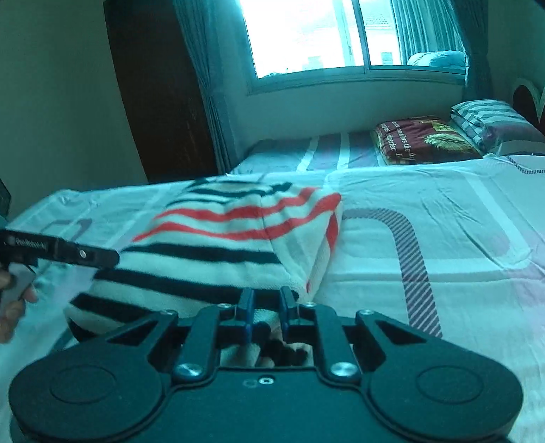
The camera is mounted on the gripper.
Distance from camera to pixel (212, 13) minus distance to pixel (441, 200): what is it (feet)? About 3.6 ft.
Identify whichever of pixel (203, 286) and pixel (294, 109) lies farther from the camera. Pixel (294, 109).
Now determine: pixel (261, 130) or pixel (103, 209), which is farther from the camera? Pixel (261, 130).
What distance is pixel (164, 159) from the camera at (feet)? About 7.2 ft.
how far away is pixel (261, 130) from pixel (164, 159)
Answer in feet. About 3.2 ft.
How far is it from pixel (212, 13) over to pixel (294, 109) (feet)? About 3.2 ft.
